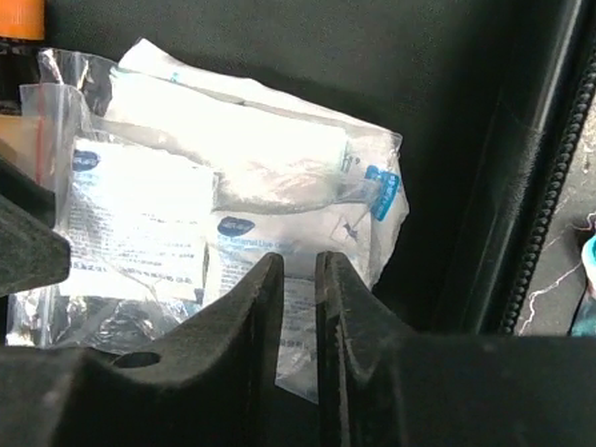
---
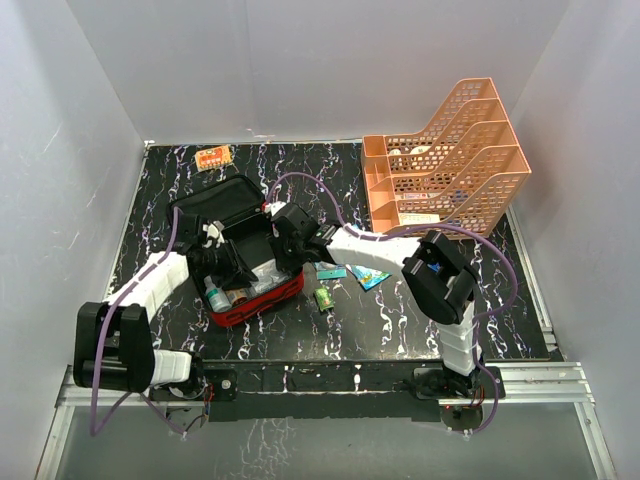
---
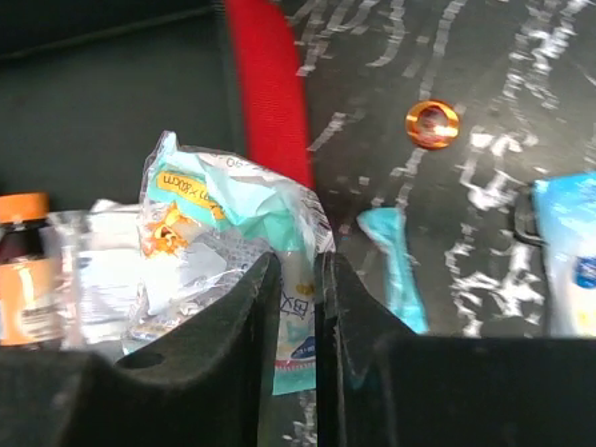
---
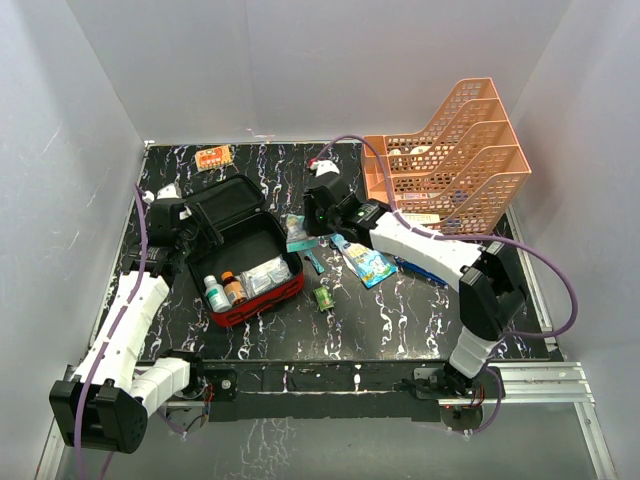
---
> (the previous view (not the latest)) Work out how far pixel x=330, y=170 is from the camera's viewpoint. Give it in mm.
295
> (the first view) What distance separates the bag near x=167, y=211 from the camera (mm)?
163
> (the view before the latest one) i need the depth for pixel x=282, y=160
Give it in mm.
252
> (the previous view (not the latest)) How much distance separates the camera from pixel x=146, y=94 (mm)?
321
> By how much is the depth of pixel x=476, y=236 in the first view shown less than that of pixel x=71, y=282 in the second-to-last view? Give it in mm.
179
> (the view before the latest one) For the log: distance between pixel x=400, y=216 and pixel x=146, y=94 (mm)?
171
